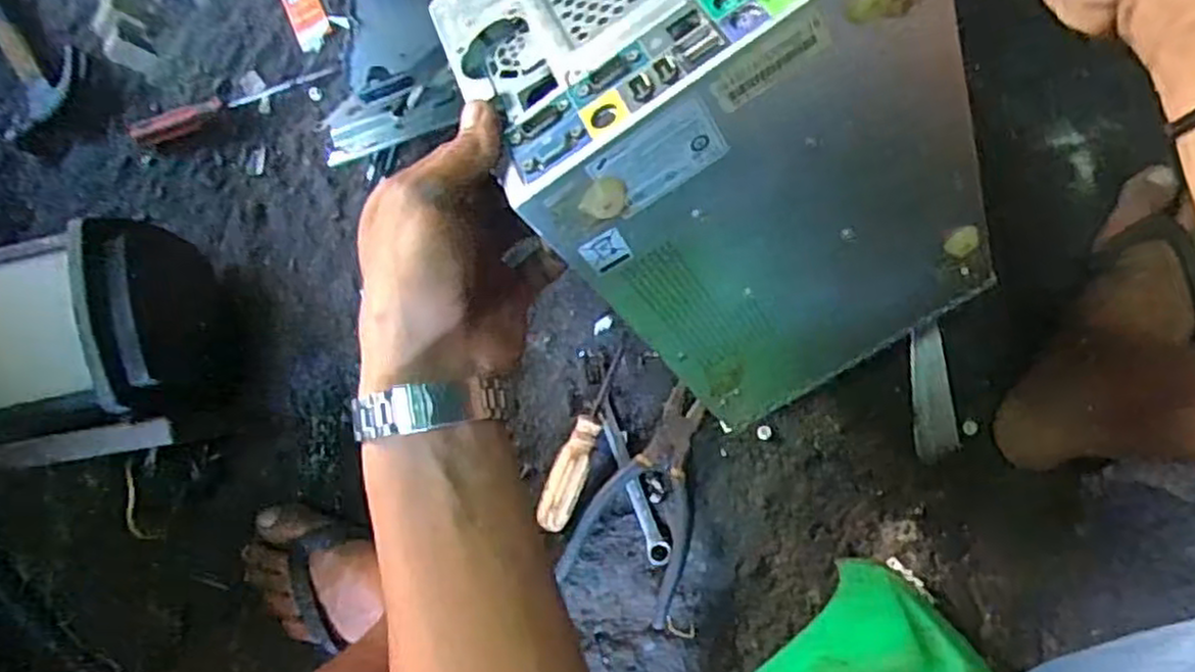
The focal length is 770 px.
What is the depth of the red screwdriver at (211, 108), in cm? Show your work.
Edge pixels: (131, 138), (335, 70)
Physical size parallel to the image plane ≈ 18.9 cm
Size in pixels = √((335 − 131)² + (138 − 70)²) = 215 px
Depth = focal length × physical size / size in pixels = 770 × 18.9 / 215 = 67.7 cm
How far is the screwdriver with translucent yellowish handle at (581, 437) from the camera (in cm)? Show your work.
Edge pixels: (624, 342), (544, 531)
Physical size parallel to the image plane ≈ 16.7 cm
Size in pixels = √((624 − 544)² + (531 − 342)²) = 205 px
Depth = focal length × physical size / size in pixels = 770 × 16.7 / 205 = 62.7 cm
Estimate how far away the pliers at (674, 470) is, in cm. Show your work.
Edge pixels: (679, 382), (664, 630)
Physical size parallel to the image plane ≈ 19.7 cm
Size in pixels = √((679 − 664)² + (630 − 382)²) = 248 px
Depth = focal length × physical size / size in pixels = 770 × 19.7 / 248 = 61.2 cm
